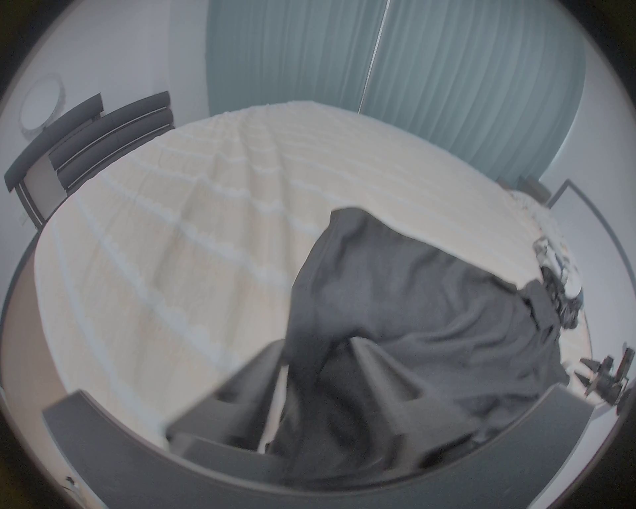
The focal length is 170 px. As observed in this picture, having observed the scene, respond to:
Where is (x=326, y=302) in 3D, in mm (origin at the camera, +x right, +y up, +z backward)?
(7, -39, -139)

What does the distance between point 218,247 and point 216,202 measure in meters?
0.072

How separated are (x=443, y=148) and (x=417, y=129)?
26.3 cm

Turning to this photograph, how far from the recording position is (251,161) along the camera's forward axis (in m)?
0.256

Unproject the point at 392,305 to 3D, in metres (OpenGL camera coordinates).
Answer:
(0.069, -0.047, -0.149)

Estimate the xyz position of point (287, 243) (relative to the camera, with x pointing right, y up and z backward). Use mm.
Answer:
(-29, 11, -169)

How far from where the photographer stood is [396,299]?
153 millimetres

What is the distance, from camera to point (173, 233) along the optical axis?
15.1 cm

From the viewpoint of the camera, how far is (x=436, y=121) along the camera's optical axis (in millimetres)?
915

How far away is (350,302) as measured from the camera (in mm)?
143

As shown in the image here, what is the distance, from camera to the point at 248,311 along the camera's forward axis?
0.124 m

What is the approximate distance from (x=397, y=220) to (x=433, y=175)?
0.334 m

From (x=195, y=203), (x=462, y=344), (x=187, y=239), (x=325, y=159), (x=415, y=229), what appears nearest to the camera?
(x=462, y=344)

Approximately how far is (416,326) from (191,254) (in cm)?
22.1

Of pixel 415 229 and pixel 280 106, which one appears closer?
pixel 415 229

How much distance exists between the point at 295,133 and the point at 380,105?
1.152 m

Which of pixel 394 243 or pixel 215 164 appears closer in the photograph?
pixel 394 243

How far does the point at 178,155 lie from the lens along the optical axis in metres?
0.252

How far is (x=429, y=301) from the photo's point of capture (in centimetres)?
15.6

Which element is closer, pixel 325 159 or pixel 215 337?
pixel 215 337

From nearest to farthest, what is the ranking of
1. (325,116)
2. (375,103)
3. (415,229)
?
1. (415,229)
2. (325,116)
3. (375,103)

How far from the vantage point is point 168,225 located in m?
0.155

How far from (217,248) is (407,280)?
0.636 ft
